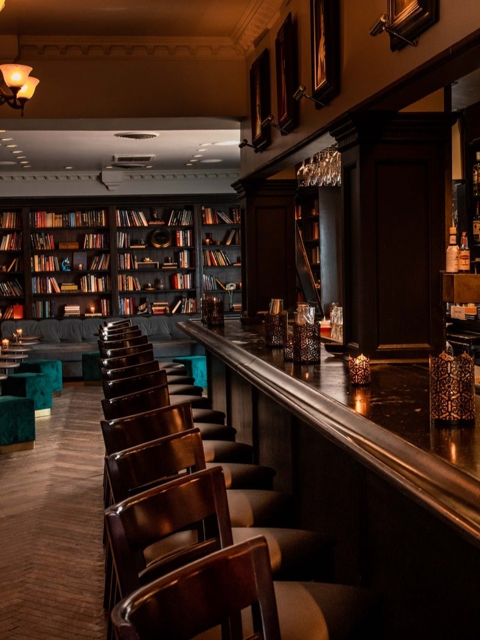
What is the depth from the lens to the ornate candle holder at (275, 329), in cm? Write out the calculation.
Edge pixels: (270, 312), (270, 347)
Real size parallel to the image plane ≈ 20.4 cm
Apparent size = 347 - 312 = 35 px
Focal length ≈ 930 px
Distance from the camera = focal length × real size / apparent size = 930 × 20.4 / 35 = 542.1 cm
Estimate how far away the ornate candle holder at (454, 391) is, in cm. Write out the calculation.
Edge pixels: (445, 350), (445, 423)
Real size parallel to the image plane ≈ 20.9 cm
Apparent size = 423 - 350 = 73 px
Distance from the camera = focal length × real size / apparent size = 930 × 20.9 / 73 = 266.3 cm
